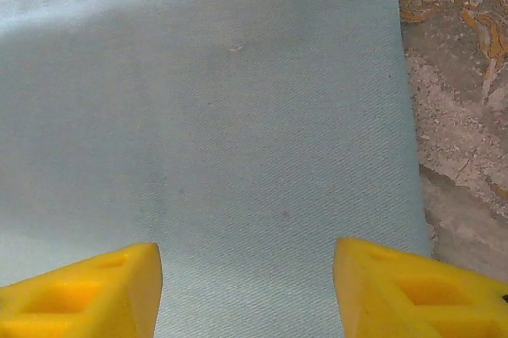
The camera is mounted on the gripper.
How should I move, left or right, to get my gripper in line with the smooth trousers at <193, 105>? left
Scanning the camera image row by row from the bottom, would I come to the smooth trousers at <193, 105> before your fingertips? no
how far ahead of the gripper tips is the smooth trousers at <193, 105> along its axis 133 mm
